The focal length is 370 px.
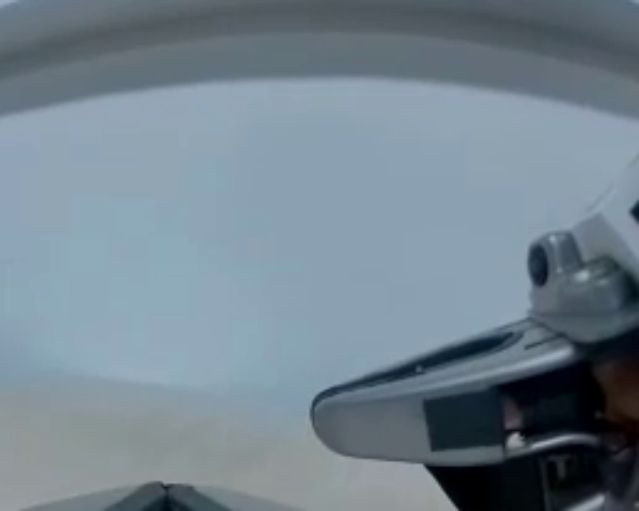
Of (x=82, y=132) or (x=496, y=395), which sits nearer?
(x=496, y=395)

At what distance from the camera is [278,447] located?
17.47 inches

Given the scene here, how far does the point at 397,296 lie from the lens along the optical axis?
674mm

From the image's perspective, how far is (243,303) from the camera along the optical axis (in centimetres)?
64.1

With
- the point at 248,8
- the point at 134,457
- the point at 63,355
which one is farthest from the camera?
the point at 248,8

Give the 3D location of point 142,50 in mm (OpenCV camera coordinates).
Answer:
(-313, -423, 656)

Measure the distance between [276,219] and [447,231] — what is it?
29.5 cm

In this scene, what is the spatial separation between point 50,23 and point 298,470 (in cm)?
89.5

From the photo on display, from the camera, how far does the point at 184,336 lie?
2.053 feet

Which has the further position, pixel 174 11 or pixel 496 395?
pixel 174 11

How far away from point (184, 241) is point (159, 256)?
0.054m

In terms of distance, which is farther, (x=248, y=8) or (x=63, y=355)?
(x=248, y=8)

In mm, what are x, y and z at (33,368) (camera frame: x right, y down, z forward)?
(-567, 229, 583)

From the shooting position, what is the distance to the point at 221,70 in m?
0.670

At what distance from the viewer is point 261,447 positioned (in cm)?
43.6

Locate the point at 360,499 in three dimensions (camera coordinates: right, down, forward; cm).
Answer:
(5.9, 24.2, 35.5)

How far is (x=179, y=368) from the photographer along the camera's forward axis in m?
0.621

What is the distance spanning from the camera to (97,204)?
24.51 inches

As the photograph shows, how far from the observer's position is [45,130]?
62.0 centimetres

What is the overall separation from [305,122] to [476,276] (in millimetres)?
394

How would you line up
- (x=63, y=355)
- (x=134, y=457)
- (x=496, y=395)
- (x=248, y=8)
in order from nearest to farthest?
(x=496, y=395)
(x=134, y=457)
(x=63, y=355)
(x=248, y=8)

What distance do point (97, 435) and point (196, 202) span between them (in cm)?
42.7

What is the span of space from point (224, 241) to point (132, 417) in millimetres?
336
